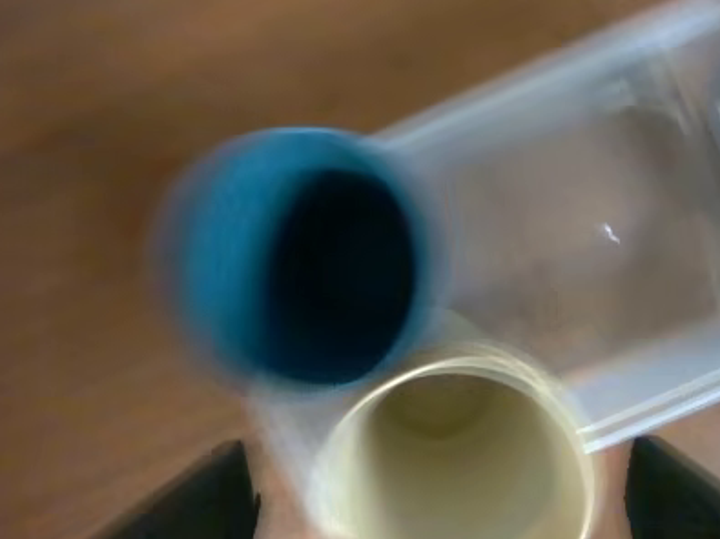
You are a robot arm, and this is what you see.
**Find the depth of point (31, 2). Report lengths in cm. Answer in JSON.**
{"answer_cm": 44.3}

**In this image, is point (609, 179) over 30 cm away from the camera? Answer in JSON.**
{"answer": true}

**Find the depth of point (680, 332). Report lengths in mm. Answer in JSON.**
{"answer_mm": 367}

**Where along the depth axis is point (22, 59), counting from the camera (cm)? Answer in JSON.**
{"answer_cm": 44.4}

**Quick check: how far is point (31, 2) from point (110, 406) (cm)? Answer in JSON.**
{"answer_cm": 28.7}

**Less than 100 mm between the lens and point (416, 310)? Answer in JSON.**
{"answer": false}

